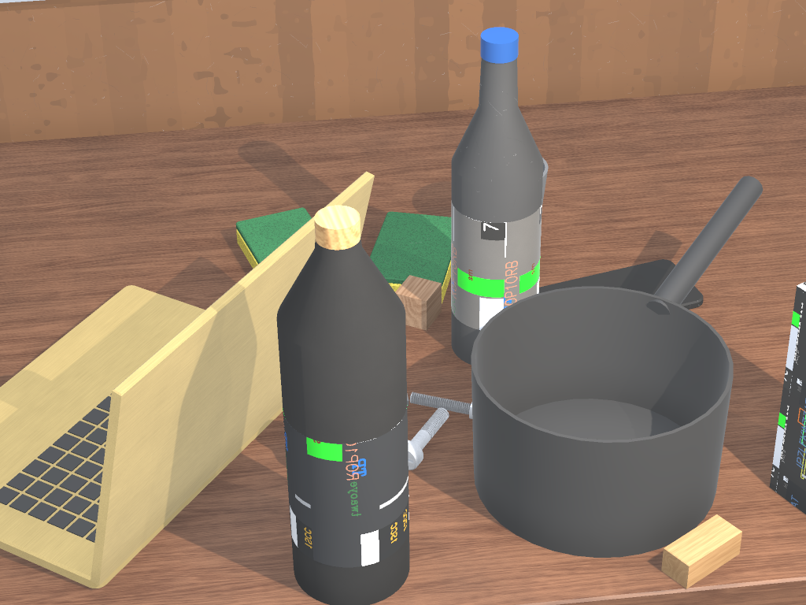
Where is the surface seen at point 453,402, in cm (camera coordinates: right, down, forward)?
(4.3, 8.4, 148.9)

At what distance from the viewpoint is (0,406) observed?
4.903 feet

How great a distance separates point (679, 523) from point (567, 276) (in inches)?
14.53

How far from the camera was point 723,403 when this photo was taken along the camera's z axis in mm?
1326

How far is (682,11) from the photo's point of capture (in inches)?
74.57

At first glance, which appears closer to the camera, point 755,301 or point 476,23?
point 755,301

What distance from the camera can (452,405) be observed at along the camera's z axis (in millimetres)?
1489

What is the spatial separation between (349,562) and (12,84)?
790 millimetres

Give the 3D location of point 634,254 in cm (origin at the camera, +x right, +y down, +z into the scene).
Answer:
(22.0, -4.5, 169.1)

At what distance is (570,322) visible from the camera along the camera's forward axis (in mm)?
1460

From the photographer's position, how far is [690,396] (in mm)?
1446

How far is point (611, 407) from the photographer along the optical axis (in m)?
1.493

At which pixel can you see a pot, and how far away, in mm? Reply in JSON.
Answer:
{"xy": [605, 393], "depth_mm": 1499}

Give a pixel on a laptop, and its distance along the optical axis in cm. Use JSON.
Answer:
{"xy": [149, 413], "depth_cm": 124.8}

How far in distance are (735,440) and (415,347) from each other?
0.969ft

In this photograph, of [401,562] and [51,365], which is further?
[51,365]

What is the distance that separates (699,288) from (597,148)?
0.885 feet

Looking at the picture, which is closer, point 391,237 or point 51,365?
point 51,365

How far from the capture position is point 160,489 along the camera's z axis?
133.8 centimetres
